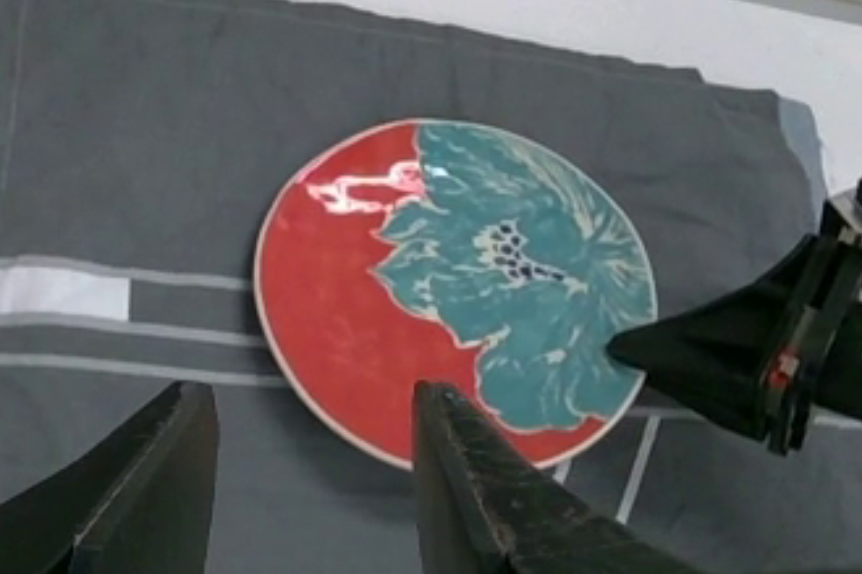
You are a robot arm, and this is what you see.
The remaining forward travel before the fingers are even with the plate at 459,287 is 27.3 cm.
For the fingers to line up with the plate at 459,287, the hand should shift 6.8 cm to the right.
